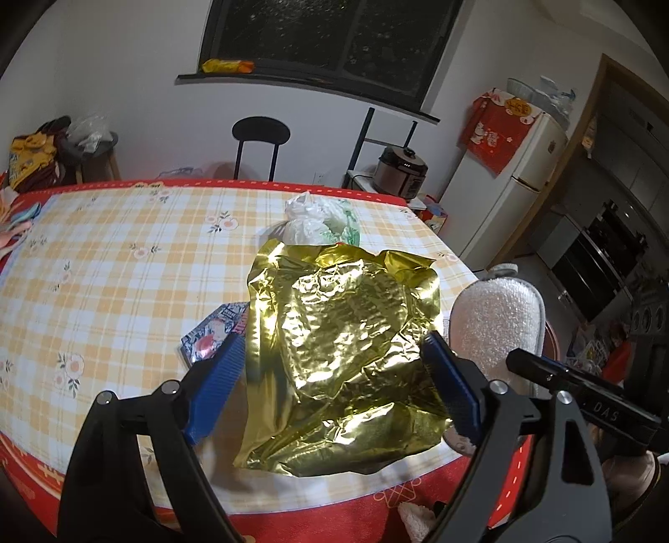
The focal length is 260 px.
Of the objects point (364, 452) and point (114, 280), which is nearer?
point (364, 452)

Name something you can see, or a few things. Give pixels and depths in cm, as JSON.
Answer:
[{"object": "tied white-green plastic bag", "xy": [320, 222], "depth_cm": 39.0}, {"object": "crumpled gold foil bag", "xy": [341, 347], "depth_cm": 11.0}, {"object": "checked tablecloth", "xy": [117, 276], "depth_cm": 30.3}]

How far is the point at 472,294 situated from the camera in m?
0.19

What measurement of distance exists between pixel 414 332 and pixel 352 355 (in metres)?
0.03

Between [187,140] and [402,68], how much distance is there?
134.9 cm

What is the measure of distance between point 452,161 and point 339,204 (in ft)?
5.82

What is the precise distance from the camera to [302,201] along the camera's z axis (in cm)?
43.3

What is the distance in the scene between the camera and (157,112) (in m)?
0.84

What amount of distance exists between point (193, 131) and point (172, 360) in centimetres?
120.1

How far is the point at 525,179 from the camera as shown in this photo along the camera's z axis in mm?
1245

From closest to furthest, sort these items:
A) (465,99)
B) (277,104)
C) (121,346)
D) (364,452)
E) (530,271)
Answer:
(364,452) → (121,346) → (277,104) → (465,99) → (530,271)

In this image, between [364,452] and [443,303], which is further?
[443,303]

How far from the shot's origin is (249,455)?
0.267 ft

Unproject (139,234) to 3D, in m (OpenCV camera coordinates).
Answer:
(-0.359, -0.061, 0.373)

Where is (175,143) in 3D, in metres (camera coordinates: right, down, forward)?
(-0.802, -0.630, 1.008)

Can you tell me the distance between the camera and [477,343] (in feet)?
0.58

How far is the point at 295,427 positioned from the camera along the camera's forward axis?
88mm

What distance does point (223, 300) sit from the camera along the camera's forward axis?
0.34 m
